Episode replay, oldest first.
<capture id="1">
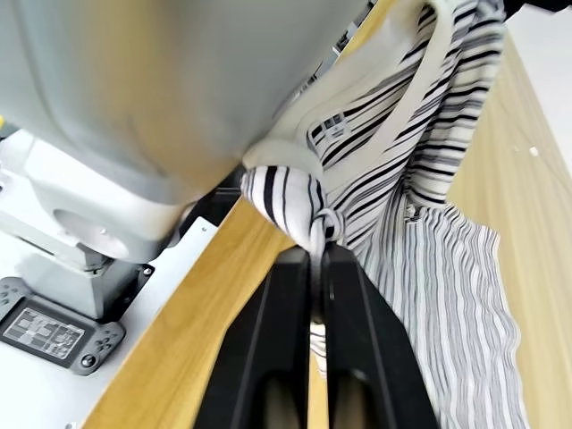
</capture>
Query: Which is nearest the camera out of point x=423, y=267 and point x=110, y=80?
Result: point x=110, y=80
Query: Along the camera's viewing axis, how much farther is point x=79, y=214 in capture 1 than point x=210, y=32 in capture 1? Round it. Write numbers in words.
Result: four inches
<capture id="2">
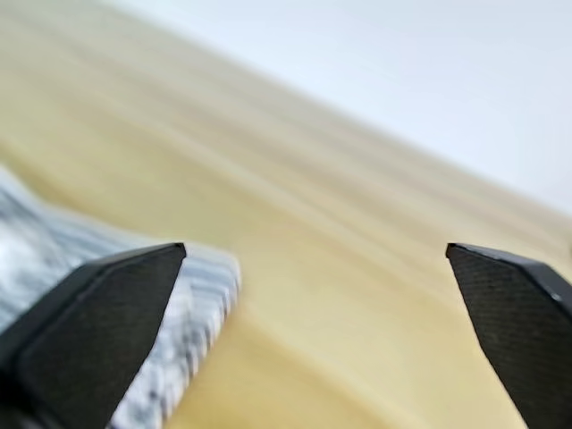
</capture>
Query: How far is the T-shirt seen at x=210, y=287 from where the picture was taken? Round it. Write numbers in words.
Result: eight inches
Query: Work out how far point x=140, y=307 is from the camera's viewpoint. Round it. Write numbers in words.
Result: three inches
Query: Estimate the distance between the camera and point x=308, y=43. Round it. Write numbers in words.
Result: twenty-one inches
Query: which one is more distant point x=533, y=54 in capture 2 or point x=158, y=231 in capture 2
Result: point x=533, y=54 in capture 2
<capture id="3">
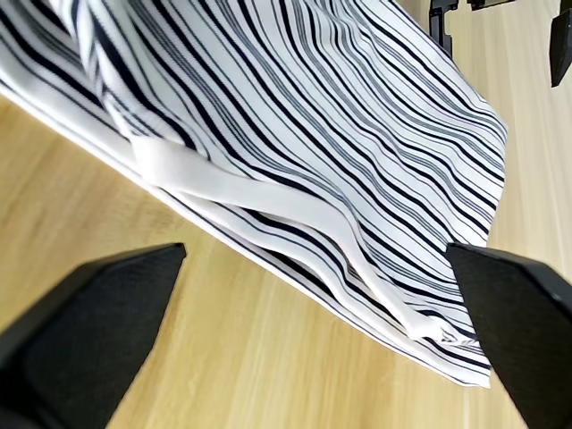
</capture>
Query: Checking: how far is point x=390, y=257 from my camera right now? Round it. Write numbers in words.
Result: eight inches
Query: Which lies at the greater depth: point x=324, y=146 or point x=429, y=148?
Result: point x=429, y=148
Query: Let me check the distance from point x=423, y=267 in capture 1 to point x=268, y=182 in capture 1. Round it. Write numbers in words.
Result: eleven inches
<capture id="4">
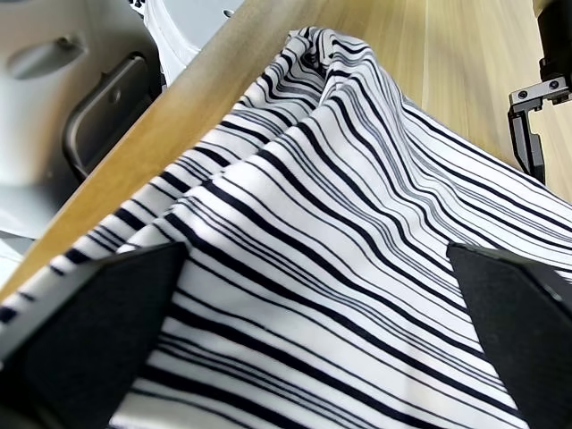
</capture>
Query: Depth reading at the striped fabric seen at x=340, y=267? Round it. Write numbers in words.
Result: five inches
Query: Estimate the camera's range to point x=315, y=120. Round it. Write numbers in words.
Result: six inches
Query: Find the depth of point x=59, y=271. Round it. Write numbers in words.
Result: three inches
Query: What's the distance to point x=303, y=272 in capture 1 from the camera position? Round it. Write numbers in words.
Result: three inches
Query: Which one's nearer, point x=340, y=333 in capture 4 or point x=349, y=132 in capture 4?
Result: point x=340, y=333 in capture 4
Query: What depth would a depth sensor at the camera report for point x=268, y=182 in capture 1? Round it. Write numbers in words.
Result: four inches
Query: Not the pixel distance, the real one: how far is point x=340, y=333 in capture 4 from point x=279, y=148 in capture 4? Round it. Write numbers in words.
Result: four inches
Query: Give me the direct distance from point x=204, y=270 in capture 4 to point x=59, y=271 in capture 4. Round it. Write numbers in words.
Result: two inches
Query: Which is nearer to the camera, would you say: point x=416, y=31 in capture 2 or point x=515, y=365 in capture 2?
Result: point x=515, y=365 in capture 2
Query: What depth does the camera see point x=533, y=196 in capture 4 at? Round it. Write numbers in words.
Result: nine inches
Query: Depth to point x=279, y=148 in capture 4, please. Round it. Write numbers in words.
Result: five inches
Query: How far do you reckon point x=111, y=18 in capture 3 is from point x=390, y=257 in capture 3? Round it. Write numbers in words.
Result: eight inches
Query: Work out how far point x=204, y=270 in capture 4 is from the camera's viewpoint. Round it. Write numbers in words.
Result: four inches
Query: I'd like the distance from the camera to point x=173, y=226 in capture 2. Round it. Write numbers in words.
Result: nine inches
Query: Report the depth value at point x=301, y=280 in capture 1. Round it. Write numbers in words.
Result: three inches
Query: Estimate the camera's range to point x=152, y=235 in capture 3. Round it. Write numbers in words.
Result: five inches
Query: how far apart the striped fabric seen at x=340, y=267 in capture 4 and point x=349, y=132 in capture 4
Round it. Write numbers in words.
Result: three inches
